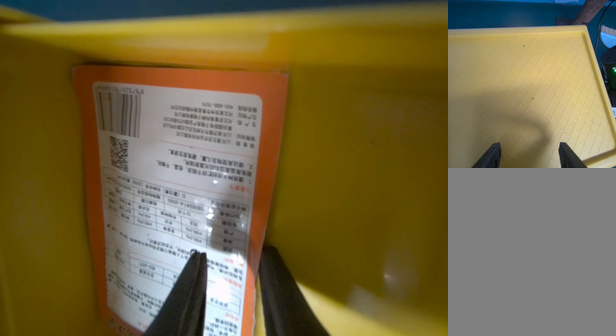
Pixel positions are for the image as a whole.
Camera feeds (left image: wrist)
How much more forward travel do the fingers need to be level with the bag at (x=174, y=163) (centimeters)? 2.5 centimeters
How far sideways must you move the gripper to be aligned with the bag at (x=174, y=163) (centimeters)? left: 3.0 centimeters
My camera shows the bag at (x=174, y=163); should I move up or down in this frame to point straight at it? up
